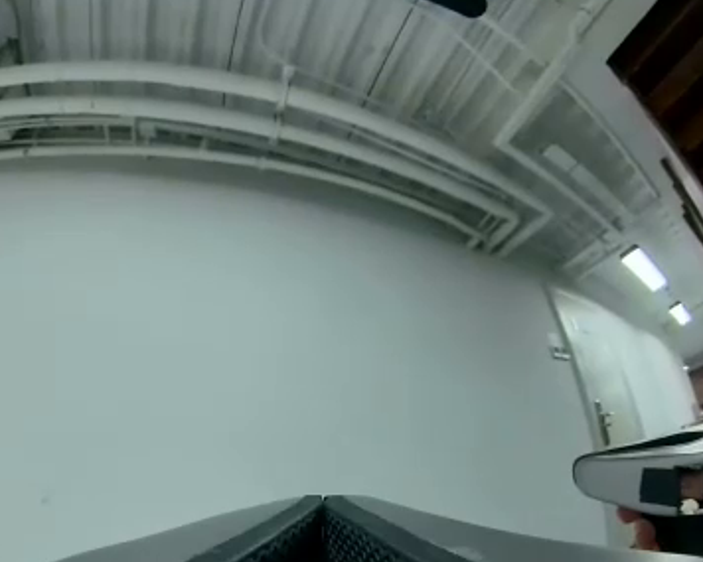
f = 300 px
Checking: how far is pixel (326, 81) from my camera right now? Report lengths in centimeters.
148.5 cm
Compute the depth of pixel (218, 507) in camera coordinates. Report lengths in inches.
24.8 in
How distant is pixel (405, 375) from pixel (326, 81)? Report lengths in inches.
59.2 in
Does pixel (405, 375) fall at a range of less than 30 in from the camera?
no
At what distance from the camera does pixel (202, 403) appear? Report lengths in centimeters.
80.5 cm
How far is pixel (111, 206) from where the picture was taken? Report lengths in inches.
44.3 in
